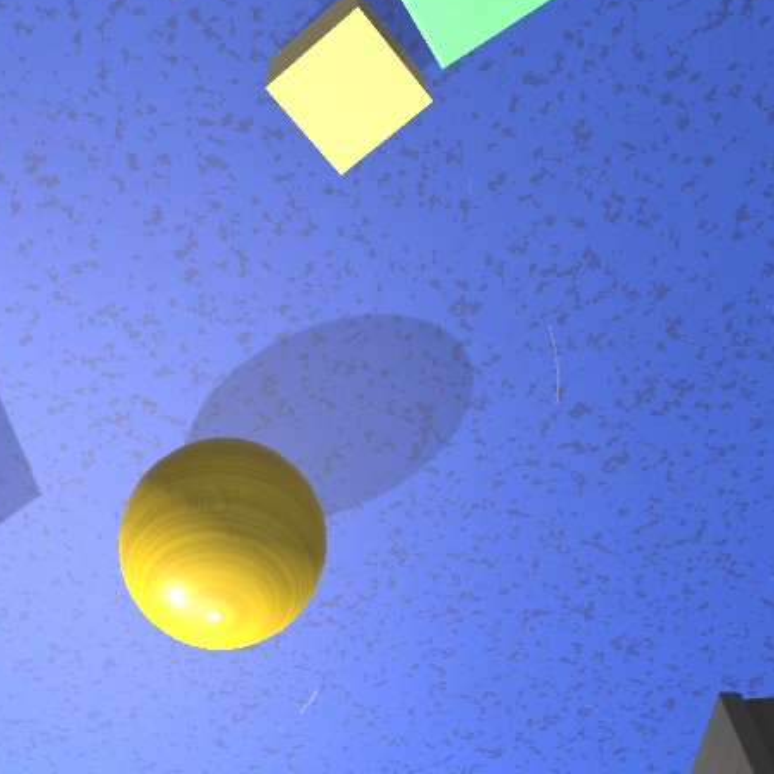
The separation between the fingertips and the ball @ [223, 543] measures 7.5 inches.
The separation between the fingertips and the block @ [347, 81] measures 7.2 inches.
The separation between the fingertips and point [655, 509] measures 11.3 inches.
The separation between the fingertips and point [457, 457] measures 9.9 inches.
